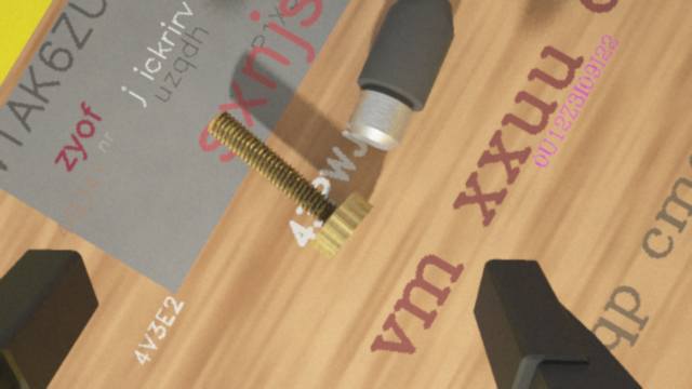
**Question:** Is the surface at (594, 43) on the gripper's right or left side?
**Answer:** right

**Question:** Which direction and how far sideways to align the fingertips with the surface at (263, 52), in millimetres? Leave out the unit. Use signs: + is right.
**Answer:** -14

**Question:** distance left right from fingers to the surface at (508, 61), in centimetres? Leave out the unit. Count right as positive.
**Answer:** +6

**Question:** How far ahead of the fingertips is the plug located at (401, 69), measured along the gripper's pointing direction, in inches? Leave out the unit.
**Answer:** 2

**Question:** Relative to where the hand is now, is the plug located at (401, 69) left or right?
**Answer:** right

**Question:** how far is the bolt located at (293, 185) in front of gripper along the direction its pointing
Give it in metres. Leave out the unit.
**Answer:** 0.04

